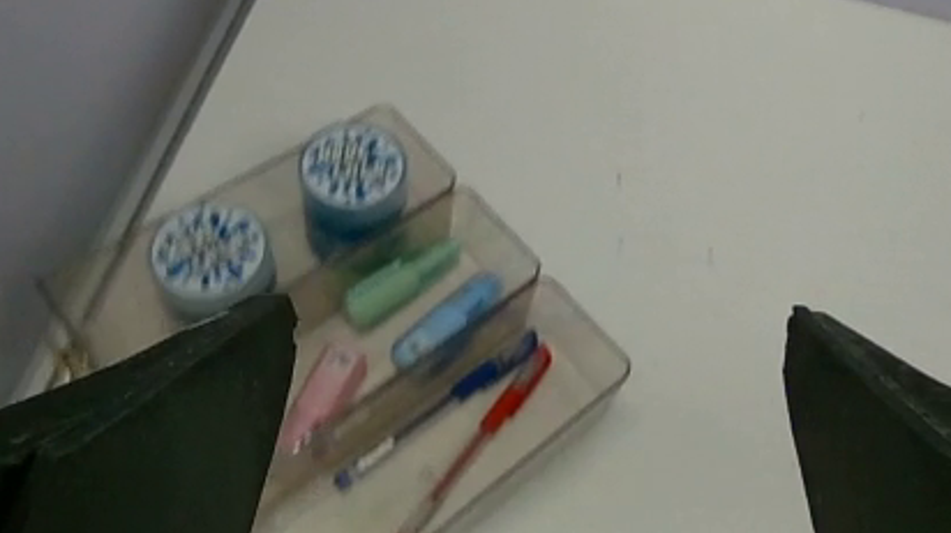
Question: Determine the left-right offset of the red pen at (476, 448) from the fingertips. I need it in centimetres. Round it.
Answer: left by 5 centimetres

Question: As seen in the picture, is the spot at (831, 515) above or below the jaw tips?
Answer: below

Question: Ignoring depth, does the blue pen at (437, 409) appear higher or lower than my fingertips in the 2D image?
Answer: lower

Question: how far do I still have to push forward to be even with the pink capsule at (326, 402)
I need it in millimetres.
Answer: 166 millimetres

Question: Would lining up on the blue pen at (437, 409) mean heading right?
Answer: no

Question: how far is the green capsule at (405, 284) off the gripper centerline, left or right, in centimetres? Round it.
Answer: left by 10 centimetres

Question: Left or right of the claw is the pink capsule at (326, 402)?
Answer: left

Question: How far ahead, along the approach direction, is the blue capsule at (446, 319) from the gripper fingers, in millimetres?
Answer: 223 millimetres

